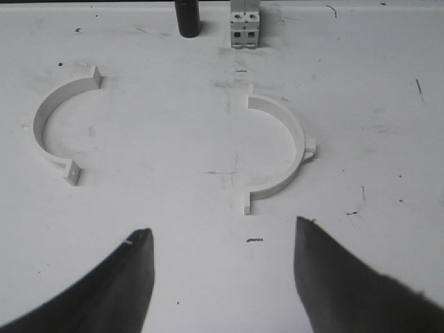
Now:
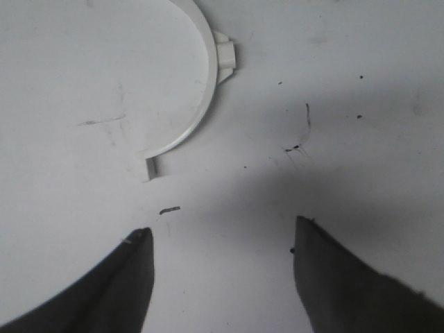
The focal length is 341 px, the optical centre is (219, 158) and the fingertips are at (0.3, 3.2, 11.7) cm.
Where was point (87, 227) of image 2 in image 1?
[191, 241]
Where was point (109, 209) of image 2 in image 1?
[210, 231]
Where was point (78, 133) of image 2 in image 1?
[202, 177]
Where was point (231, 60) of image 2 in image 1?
[313, 148]
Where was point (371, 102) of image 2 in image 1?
[409, 193]
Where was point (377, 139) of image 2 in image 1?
[415, 218]
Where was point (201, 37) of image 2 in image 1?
[292, 137]
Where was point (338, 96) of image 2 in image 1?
[385, 185]
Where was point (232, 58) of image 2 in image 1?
[314, 147]
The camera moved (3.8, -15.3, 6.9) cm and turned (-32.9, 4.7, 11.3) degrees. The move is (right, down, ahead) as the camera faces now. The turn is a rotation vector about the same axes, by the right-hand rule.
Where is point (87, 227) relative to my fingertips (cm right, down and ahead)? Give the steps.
In image 1: (191, 241)
Lens distortion: small
Without the rotation = (191, 241) rotated by (32.9, -4.7, -11.3) degrees = (158, 47)
Disparity in y = 47 - 227 = -180 px
Pixels from centre = 47 - 158 = -111 px
Depth = (focal length × move down - pixels from centre × move ahead) / disparity = (341 × (-15.3) - (-111) × 6.9) / (-180) = (-5217.3 - (-765.9)) / (-180) = -4451.4 / (-180) = 24.7 cm
Right of the camera = (x - centre x) × depth / focal length = (87 - 219) × 24.7 / 341 = -9.6 cm
Down from the camera = (y - centre y) × depth / focal length = (227 - 158) × 24.7 / 341 = 5.0 cm
From the fingertips = (right, down, depth) - fingertips = (-9.6, 5.0, 24.7) - (0.3, 3.2, 11.7) = (-9.9, 1.8, 13.0) cm
Between the fingers? no
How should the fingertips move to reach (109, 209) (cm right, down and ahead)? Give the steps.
In image 1: (210, 231)
Lens distortion: small
Without the rotation = (210, 231) rotated by (32.9, -4.7, -11.3) degrees = (175, 33)
Disparity in y = 33 - 209 = -176 px
Pixels from centre = 33 - 158 = -125 px
Depth = (focal length × move down - pixels from centre × move ahead) / disparity = (341 × (-15.3) - (-125) × 6.9) / (-176) = (-5217.3 - (-862.5)) / (-176) = -4354.8 / (-176) = 24.7 cm
Right of the camera = (x - centre x) × depth / focal length = (109 - 219) × 24.7 / 341 = -8.0 cm
Down from the camera = (y - centre y) × depth / focal length = (209 - 158) × 24.7 / 341 = 3.7 cm
From the fingertips = (right, down, depth) - fingertips = (-8.0, 3.7, 24.7) - (0.3, 3.2, 11.7) = (-8.3, 0.5, 13.0) cm
Between the fingers? no
